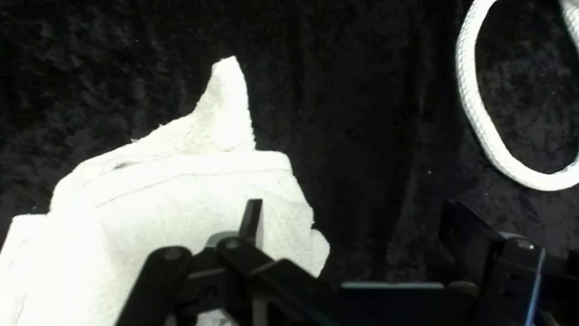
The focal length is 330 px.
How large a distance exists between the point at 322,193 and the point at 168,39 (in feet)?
0.502

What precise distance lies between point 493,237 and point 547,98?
0.729 ft

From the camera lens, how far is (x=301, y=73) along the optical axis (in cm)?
24.5

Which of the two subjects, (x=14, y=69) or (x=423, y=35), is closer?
(x=14, y=69)

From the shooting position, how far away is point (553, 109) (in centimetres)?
27.8

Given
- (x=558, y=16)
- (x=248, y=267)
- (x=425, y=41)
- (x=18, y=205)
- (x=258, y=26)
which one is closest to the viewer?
(x=248, y=267)

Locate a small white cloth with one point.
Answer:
[181, 199]

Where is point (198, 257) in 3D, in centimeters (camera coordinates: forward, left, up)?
(11.4, 3.2, -3.2)

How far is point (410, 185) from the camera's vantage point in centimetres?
25.0

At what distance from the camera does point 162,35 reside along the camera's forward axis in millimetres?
231

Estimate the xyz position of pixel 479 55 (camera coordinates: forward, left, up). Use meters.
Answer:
(0.271, -0.154, 0.090)

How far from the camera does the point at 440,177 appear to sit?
0.834ft

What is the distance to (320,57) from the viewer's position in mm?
249

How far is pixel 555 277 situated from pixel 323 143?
0.511 feet

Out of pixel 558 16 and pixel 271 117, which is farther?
pixel 558 16

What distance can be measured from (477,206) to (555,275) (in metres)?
0.157

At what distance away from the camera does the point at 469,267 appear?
5.33 inches

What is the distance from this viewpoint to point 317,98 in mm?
245
